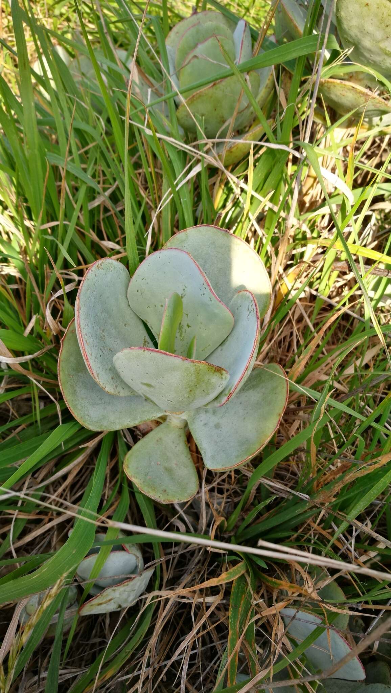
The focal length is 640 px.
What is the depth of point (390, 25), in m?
0.487
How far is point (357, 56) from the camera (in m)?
0.525
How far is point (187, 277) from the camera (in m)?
0.465
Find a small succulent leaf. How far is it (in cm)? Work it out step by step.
Location: (107, 323)
Edge pixels: (104, 258), (111, 394)
Size in pixels = √((111 - 104)² + (394 - 258)²) = 136 px
Actual size ≈ 10.0 cm
Depth = focal length × actual size / size in pixels = 640 × 10.0 / 136 = 47.1 cm
